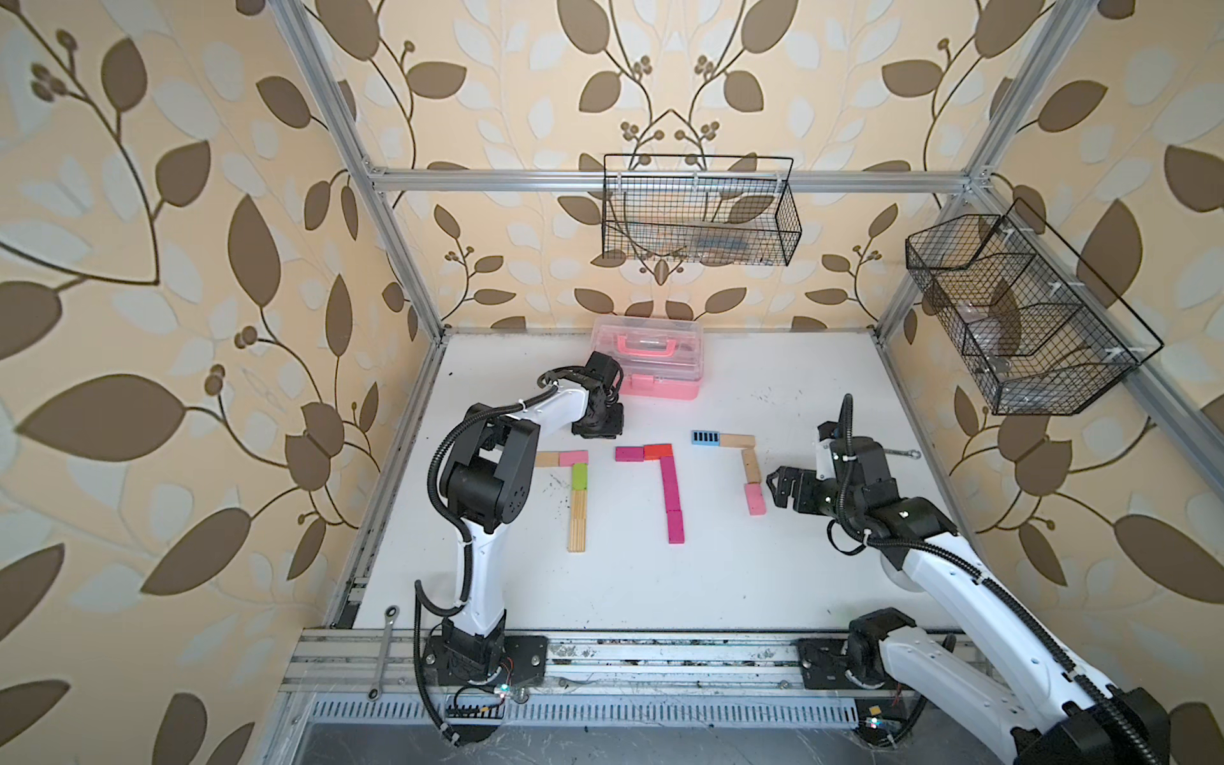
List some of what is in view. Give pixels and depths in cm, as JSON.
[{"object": "wooden block horizontal", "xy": [746, 440], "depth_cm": 101.5}, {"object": "magenta block", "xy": [676, 530], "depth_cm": 89.0}, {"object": "magenta block", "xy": [671, 497], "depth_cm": 92.9}, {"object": "wooden dotted block", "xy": [753, 465], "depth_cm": 98.1}, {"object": "red block", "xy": [651, 451], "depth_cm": 99.1}, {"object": "magenta block", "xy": [669, 474], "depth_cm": 97.1}]
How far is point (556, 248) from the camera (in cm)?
105.3
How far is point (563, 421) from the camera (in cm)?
68.9
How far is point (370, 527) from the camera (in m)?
0.953
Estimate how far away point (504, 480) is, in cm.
54.9
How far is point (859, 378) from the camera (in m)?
1.137
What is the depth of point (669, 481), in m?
0.954
